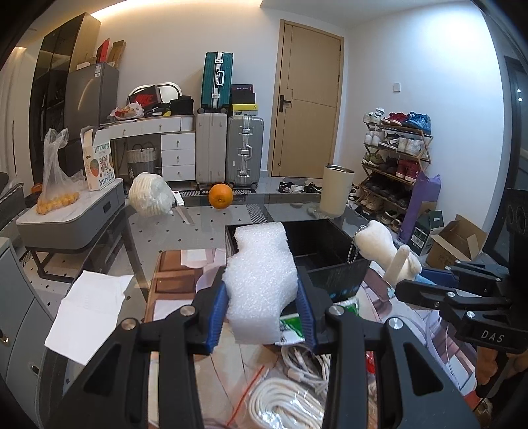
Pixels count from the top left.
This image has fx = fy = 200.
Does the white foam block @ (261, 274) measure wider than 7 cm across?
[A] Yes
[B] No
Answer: [B]
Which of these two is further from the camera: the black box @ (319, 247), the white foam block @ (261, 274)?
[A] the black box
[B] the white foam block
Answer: [A]
